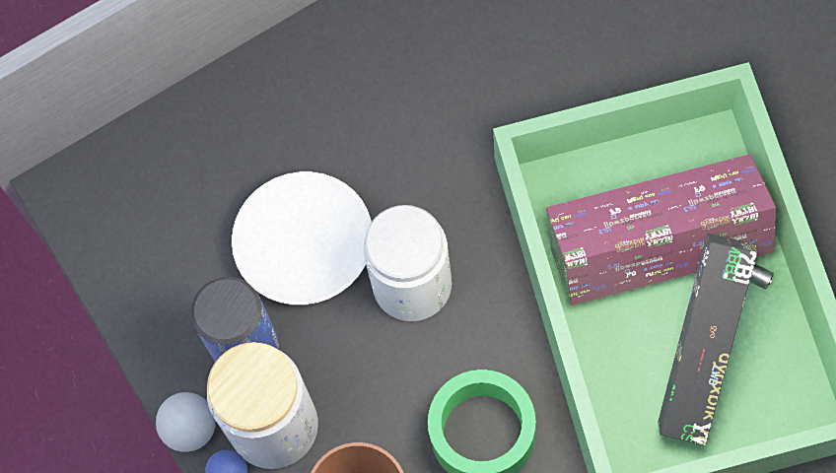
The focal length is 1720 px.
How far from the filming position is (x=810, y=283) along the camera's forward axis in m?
1.619

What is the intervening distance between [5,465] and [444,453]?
0.966 metres

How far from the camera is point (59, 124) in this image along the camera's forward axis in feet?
5.712

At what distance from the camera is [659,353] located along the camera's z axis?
1667mm

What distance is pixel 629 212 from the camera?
1.637 meters

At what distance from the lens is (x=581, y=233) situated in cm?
162.9

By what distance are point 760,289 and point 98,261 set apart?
66.1 centimetres

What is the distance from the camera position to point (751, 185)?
1.637 meters

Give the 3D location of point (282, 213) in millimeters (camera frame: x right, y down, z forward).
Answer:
(-137, -23, 1740)

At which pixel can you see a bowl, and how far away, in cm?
[301,237], 173.1 cm

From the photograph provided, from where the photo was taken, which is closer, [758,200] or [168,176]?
[758,200]

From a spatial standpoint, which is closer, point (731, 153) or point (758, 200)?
point (758, 200)

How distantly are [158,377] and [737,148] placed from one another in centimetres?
62.3

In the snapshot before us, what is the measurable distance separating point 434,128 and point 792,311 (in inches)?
15.90

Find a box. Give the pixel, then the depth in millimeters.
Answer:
[658, 228], 1620 millimeters

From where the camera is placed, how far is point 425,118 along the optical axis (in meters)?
1.773

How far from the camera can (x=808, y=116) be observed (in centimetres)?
174.8

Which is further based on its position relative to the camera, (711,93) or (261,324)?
(711,93)

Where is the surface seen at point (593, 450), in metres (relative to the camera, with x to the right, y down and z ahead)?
(0.160, 0.195, 1.564)
